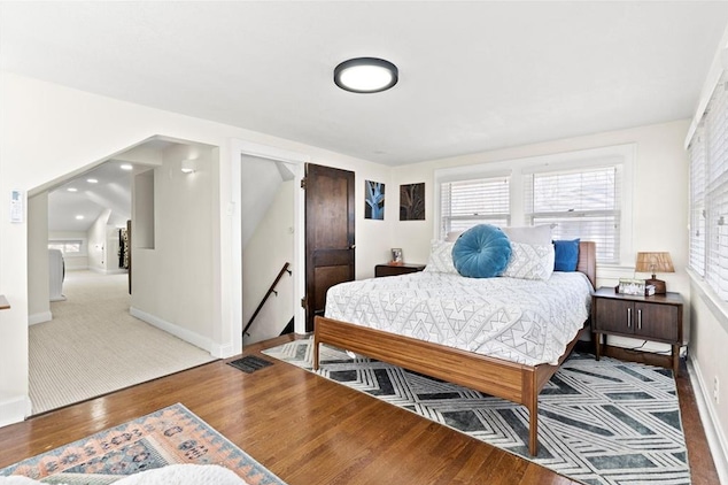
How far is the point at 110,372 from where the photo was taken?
10.1ft

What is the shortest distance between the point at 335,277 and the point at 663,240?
3.53m

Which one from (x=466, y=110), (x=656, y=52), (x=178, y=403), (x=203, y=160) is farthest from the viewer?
(x=203, y=160)

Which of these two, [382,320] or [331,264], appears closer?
[382,320]

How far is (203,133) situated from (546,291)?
3290mm

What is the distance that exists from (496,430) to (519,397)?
1.13 ft

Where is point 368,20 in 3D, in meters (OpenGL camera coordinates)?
(0.02, 1.12, -1.76)

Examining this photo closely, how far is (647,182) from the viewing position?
3.48 meters

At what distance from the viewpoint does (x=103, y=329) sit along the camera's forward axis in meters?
4.47

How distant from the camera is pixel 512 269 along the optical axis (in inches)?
135

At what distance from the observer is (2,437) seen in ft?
6.91

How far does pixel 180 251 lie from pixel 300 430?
2828 millimetres

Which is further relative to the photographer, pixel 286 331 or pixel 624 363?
pixel 286 331

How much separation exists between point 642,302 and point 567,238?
1101mm

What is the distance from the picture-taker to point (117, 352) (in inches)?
142

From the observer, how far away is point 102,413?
2.38 m

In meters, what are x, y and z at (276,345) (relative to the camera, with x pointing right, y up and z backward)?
(-0.96, -1.13, -3.83)

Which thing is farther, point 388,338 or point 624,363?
point 624,363

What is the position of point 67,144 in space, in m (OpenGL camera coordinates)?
(-2.16, 0.71, -2.55)

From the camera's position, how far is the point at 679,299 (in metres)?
3.08

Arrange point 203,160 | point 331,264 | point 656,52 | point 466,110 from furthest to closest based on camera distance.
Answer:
point 331,264 > point 203,160 > point 466,110 > point 656,52

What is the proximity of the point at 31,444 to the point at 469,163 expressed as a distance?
481cm

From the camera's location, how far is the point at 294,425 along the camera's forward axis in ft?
7.25
